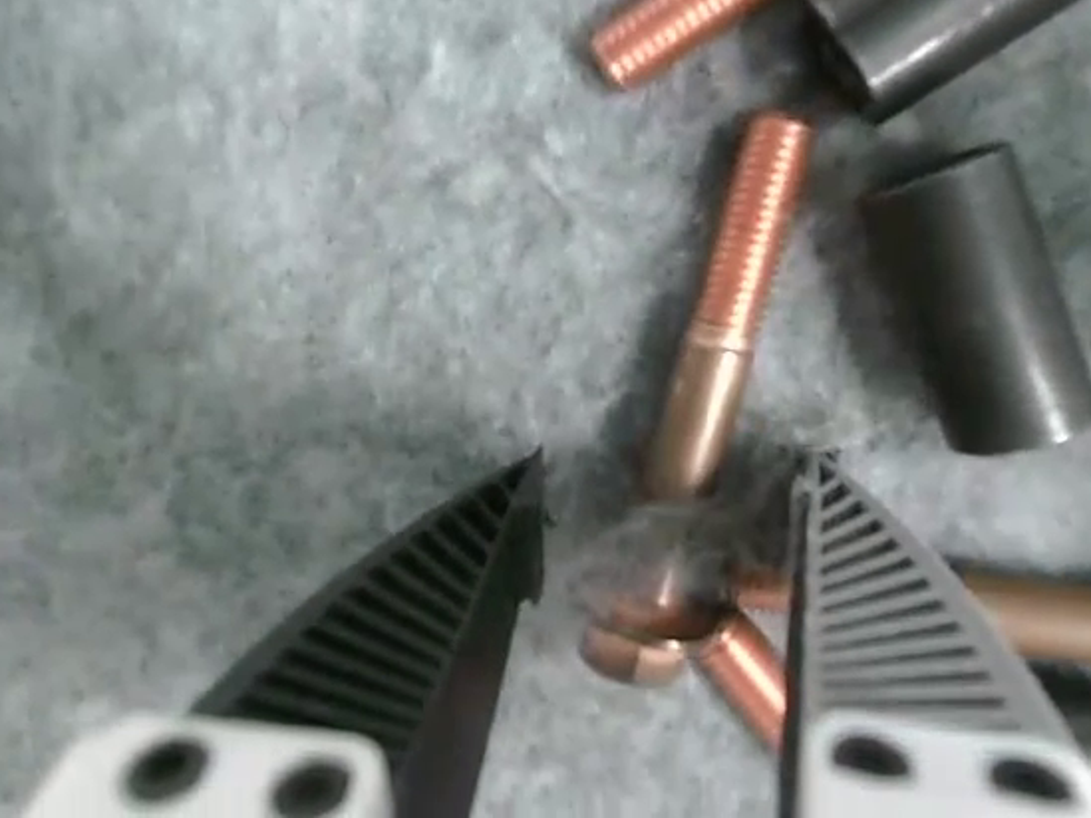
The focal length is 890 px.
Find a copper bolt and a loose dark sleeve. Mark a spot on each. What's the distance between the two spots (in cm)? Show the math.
Copper bolt: pixel (708, 364), depth ≈ 11.3 cm
Loose dark sleeve: pixel (976, 302), depth ≈ 10.2 cm
Offset across the image ≈ 3.0 cm
Depth offset = 11.3 − 10.2 = 1.1 cm
Straight-line distance = √(offset across the image² + depth offset²) = √(3.0² + 1.1²) = 3.2 cm
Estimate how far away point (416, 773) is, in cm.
8.0
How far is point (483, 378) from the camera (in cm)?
12.4
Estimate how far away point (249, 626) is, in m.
0.14
